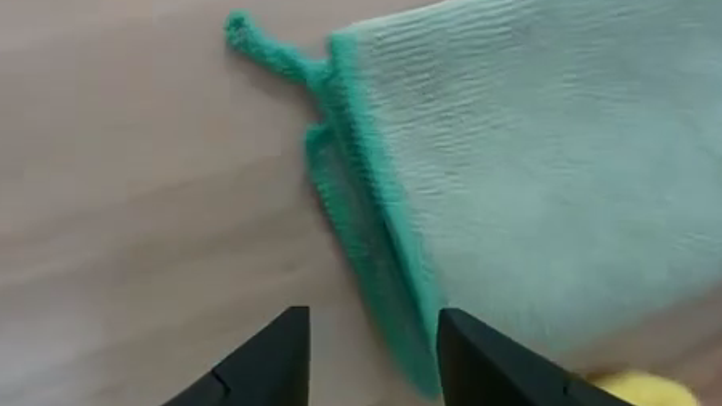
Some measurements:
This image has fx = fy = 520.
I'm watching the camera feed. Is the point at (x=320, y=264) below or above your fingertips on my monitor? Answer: above
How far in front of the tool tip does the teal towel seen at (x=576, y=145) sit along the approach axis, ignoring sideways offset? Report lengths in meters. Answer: 0.065m
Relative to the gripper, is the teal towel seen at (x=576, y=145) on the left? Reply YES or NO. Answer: NO
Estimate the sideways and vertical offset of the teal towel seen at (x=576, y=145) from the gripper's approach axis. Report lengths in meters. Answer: right 0.064m and up 0.030m
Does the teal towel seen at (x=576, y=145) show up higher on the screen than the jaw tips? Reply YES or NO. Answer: YES
